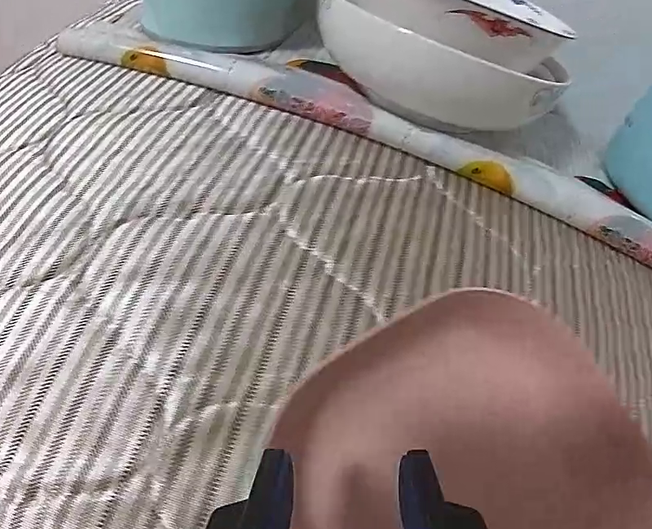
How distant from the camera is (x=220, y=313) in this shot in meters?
0.216

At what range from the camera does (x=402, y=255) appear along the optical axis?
26.5 centimetres

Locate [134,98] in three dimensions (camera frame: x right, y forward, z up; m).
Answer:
(-0.127, 0.306, 0.114)

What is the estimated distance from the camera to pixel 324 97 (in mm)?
313

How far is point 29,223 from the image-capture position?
225 millimetres

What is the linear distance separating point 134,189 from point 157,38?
16.6 centimetres

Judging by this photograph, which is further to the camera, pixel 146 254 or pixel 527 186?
pixel 527 186

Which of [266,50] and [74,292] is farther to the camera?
[266,50]

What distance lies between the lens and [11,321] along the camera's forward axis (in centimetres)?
18.8

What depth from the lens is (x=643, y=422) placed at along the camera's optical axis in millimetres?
231

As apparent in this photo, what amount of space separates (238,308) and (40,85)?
0.238 m

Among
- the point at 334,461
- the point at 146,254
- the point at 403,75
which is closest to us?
the point at 334,461

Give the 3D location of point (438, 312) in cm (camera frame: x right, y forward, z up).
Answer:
(3.9, 17.1, -1.6)

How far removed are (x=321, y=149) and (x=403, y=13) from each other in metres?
0.102

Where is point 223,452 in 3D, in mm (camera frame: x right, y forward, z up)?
(-39, 176, -70)

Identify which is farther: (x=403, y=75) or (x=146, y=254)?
(x=403, y=75)

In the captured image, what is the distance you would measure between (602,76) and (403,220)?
0.315 meters

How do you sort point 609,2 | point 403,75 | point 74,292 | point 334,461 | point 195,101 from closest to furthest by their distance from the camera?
1. point 334,461
2. point 74,292
3. point 403,75
4. point 195,101
5. point 609,2

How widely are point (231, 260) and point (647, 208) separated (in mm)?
331

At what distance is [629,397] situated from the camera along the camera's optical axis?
240 millimetres

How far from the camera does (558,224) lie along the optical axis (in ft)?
1.064

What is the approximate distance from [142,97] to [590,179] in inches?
14.09

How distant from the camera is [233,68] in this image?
313 millimetres
